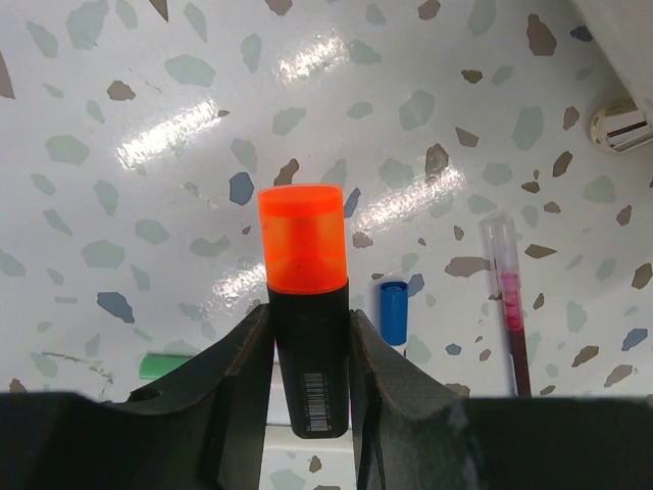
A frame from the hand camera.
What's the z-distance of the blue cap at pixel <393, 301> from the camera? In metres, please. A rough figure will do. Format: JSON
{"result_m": 0.20}

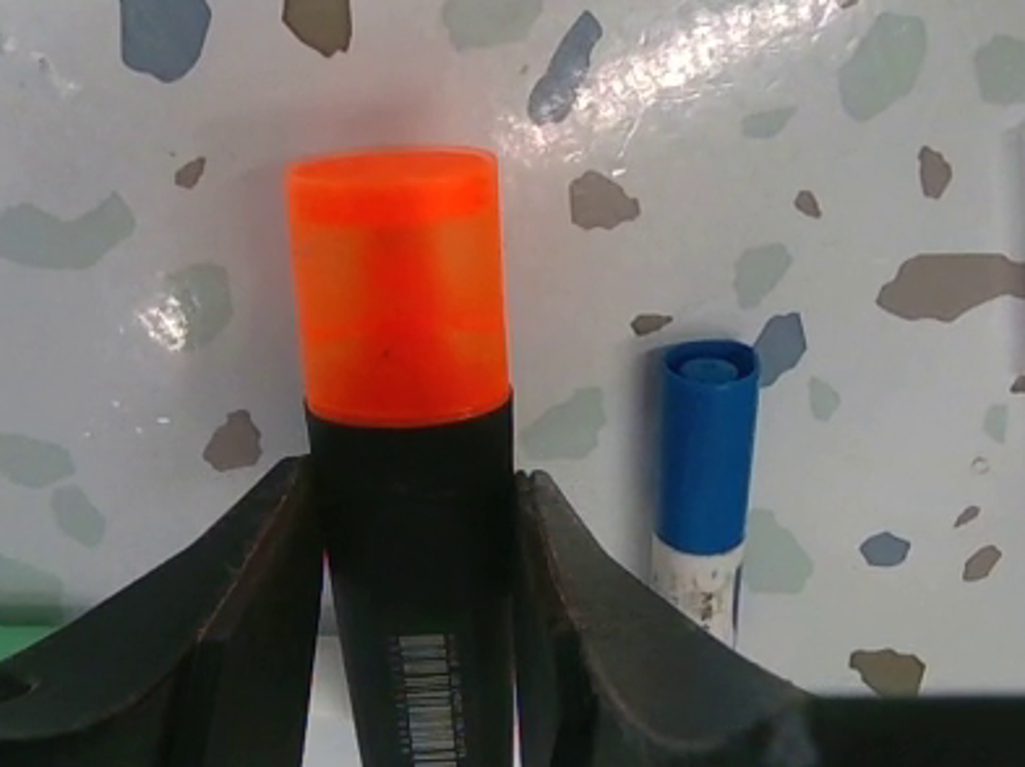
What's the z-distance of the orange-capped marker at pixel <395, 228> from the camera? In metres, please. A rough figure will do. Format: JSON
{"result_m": 0.12}

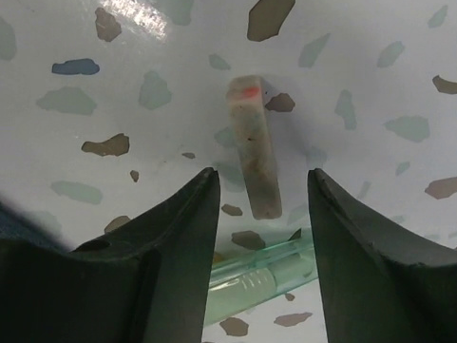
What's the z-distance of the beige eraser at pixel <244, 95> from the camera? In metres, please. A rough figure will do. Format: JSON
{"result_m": 0.12}

